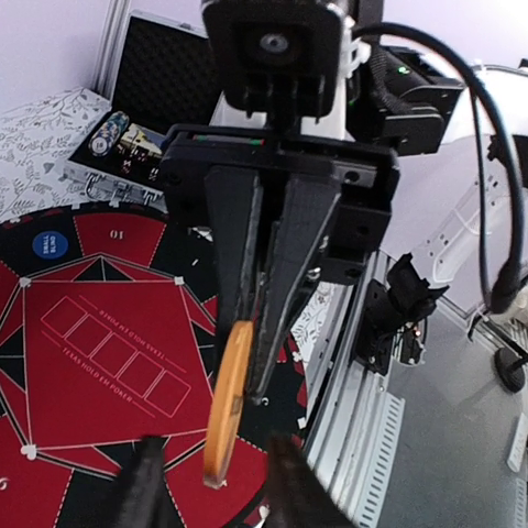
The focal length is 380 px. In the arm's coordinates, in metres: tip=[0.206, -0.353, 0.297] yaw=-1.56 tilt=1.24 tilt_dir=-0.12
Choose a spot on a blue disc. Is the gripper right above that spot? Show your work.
Blue disc: pixel (45, 246)
Spot straight below the gripper: (216, 449)
Offset right in the image: about -0.135 m
Offset up in the image: about 0.304 m
Image right, in the arm's axes = (cos(yaw), sin(yaw)) = (cos(-1.56), sin(-1.56)) = (0.011, -1.000)
Image up, in the arm's axes = (-sin(yaw), cos(yaw)) = (1.000, 0.011)
Move = offset right * image right + offset up * image up = -0.135 * (0.011, -1.000) + 0.304 * (1.000, 0.011) = (0.303, 0.138) m
New position = tip + move = (0.206, -0.353) + (0.303, 0.138) = (0.509, -0.215) m
Length of the move = sqrt(0.303^2 + 0.138^2) = 0.333 m
Lined up (within 0.02 m)? 0.333 >= 0.02, so no
